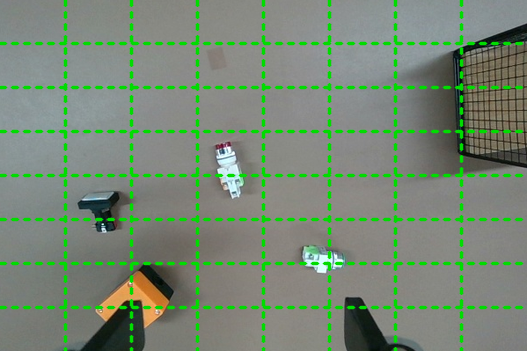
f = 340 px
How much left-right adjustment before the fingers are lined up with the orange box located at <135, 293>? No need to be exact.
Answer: left: 18 cm
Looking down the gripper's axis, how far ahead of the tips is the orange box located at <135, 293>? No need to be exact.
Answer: approximately 32 cm
